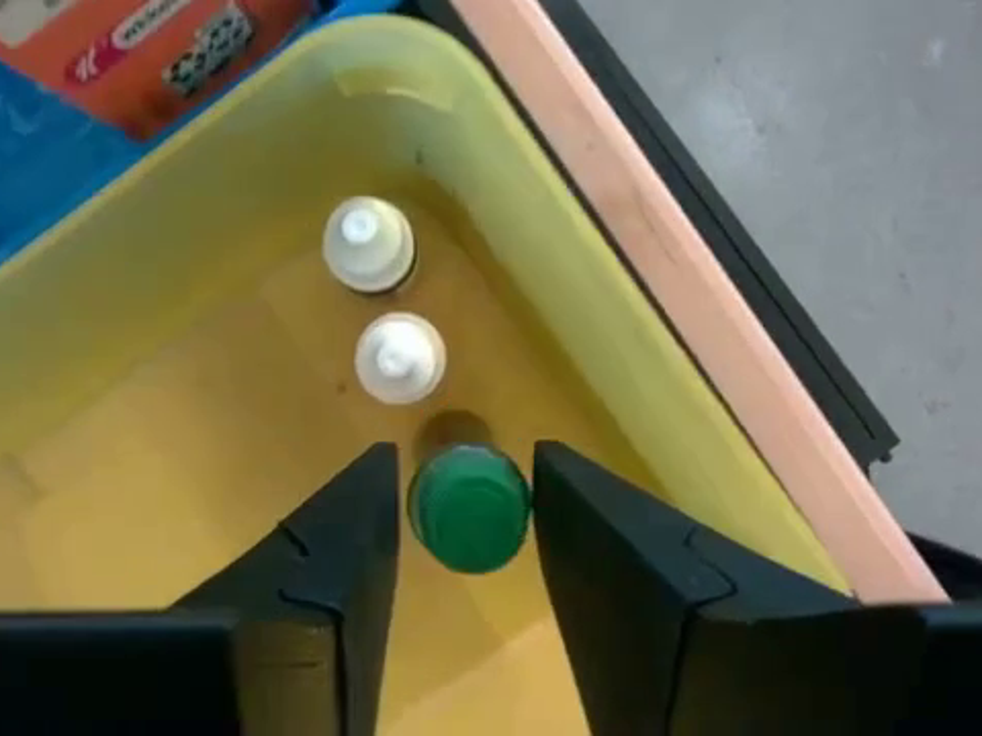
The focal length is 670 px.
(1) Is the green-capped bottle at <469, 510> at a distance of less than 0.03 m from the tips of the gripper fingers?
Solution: yes
